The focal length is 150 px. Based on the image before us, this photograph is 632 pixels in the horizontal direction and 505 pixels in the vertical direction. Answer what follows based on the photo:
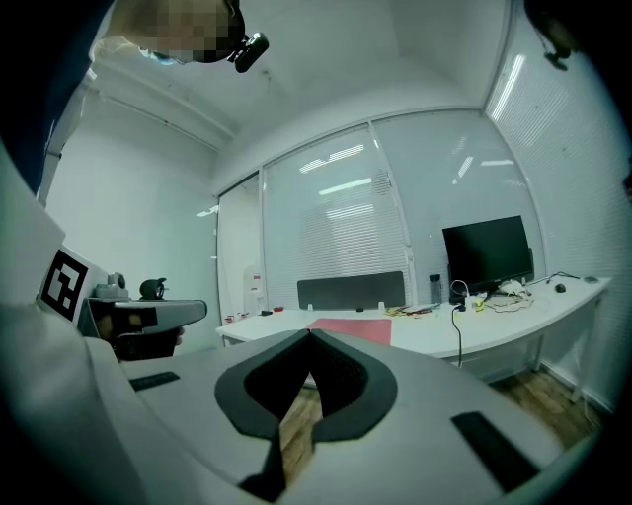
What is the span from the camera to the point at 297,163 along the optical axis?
1432 millimetres

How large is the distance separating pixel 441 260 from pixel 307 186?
50.40 inches

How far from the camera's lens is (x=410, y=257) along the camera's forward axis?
92.5cm

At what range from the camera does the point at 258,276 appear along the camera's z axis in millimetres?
1655

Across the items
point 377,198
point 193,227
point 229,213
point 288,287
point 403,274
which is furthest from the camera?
point 229,213

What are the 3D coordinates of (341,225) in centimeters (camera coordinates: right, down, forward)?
(23.7, -24.4, 117.5)

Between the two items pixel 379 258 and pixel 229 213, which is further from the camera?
pixel 229 213

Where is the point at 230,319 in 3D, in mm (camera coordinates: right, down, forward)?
(-1171, 920, 1887)

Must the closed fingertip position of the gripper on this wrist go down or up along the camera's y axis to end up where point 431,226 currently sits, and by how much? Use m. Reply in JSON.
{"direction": "up", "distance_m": 0.261}

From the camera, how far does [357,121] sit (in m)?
1.161

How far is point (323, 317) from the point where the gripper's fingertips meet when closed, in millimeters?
943

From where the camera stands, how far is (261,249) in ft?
4.888

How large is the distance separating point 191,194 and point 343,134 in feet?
6.962

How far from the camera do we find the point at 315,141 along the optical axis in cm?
135.3

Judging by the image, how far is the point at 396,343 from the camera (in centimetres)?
46.7

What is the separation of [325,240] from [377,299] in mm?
614

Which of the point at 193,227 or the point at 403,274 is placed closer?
the point at 403,274

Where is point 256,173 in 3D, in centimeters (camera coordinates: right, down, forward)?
(-71.8, -106.5, 170.6)

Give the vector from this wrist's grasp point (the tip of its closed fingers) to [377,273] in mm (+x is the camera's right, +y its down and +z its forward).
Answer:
(466, 75, 874)

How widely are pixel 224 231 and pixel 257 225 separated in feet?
2.268

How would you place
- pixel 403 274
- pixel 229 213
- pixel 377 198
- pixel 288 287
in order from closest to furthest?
pixel 403 274, pixel 377 198, pixel 288 287, pixel 229 213

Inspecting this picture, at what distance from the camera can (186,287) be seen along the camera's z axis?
4.951 ft

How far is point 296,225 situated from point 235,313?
4.895ft

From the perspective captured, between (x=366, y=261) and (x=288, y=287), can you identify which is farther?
(x=288, y=287)

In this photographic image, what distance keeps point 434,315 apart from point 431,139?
1407mm

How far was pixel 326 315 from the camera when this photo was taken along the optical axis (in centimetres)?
100.4

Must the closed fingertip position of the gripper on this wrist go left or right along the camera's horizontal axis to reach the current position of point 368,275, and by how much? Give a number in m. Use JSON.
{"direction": "right", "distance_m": 0.410}
